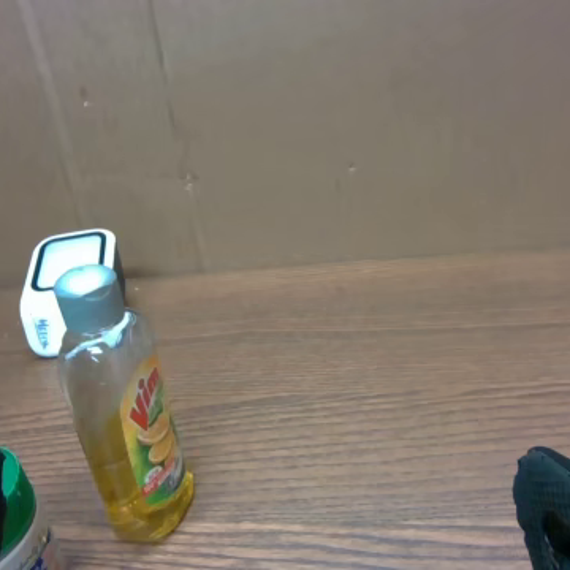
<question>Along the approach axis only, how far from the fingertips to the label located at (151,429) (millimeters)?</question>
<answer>148 millimeters</answer>
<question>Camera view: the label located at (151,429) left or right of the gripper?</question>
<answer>Left</answer>
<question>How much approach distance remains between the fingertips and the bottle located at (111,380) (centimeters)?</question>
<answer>14.4 centimeters</answer>
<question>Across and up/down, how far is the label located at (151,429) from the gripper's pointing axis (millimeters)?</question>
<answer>66 millimeters to the left, 117 millimeters down</answer>
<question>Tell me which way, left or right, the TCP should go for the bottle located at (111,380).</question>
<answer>Left</answer>
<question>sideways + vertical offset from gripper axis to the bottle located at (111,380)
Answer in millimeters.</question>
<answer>82 millimeters to the left, 82 millimeters down</answer>
